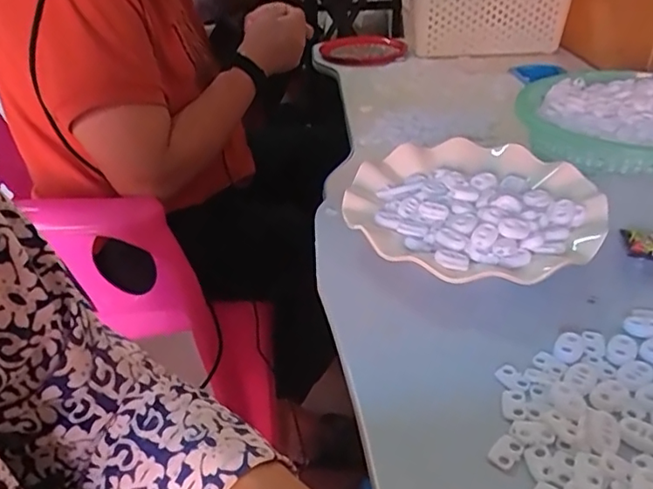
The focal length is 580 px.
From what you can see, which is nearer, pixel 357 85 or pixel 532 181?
pixel 532 181

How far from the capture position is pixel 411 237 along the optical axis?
0.399 m

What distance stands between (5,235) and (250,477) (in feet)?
0.478

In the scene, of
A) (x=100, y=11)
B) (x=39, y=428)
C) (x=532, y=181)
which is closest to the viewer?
(x=39, y=428)

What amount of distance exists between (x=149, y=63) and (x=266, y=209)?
46.8cm

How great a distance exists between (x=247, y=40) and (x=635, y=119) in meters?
0.601

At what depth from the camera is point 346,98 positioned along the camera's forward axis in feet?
3.103

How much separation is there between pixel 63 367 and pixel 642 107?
22.82 inches

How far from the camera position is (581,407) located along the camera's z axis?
0.291m

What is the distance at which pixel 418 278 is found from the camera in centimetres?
36.7

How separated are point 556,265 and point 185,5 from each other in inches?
31.62

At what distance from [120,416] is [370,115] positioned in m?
0.657

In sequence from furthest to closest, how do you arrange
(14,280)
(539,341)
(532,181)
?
(532,181) → (539,341) → (14,280)

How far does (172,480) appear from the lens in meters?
0.255

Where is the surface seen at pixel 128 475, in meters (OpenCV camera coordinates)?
(-0.092, 0.107, 0.267)

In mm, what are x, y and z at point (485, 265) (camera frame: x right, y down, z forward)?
(103, 14, 371)

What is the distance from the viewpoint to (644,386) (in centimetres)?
30.2

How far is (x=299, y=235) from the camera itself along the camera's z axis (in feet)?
3.620

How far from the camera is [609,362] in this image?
0.319 meters

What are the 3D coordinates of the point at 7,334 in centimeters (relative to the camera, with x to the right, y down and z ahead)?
(-13.6, 3.8, 24.6)

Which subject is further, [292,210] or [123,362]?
[292,210]

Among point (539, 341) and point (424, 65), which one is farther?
point (424, 65)

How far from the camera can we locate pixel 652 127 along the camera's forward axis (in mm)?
573
